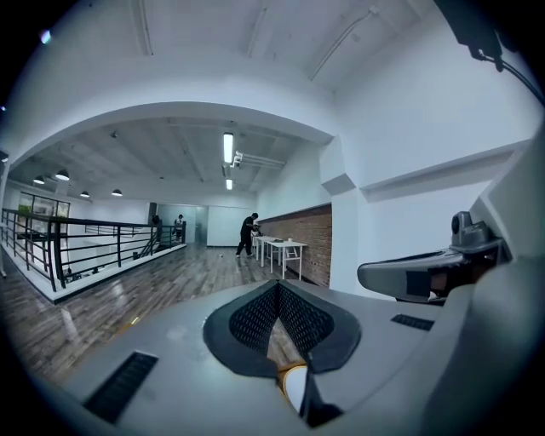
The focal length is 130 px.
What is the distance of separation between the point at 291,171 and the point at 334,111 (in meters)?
1.632

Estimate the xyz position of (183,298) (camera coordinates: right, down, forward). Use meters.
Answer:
(-1.291, 1.138, 1.408)

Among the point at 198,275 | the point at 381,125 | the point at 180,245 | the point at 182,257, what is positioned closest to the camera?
the point at 381,125

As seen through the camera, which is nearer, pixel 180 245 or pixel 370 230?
pixel 370 230

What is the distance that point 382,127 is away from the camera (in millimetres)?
880

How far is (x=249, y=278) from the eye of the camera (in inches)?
97.86

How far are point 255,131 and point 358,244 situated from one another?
264.6cm

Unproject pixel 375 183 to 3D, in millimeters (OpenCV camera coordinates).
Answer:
(956, -329, 1039)

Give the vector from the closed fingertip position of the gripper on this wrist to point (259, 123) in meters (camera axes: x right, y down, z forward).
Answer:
(-0.177, -1.040, 1.051)

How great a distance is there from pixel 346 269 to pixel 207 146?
13.298 ft

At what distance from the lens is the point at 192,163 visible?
12.476ft

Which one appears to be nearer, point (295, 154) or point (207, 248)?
point (295, 154)

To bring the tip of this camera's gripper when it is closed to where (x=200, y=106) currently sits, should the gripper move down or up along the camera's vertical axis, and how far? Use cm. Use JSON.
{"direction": "up", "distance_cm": 107.8}

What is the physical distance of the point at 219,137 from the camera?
269.7 centimetres

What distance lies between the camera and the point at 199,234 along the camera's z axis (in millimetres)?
5463

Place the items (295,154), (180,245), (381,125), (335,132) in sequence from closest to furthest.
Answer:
(381,125) < (335,132) < (295,154) < (180,245)

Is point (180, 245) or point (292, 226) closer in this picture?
point (292, 226)

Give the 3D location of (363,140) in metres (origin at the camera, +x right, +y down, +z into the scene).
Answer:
(0.950, -0.843, 1.115)

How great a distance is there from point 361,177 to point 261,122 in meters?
1.189

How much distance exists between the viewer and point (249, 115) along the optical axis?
1.051 meters

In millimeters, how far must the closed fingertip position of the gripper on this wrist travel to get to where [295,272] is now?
2848

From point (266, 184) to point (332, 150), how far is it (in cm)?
359.5

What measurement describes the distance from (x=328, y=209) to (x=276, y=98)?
1.613 meters

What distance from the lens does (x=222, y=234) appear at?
5577 millimetres

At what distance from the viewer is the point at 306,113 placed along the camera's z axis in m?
1.188

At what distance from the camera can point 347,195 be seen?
53.16 inches

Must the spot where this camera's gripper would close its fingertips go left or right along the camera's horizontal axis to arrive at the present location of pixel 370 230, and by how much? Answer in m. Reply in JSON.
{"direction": "right", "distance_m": 1.013}
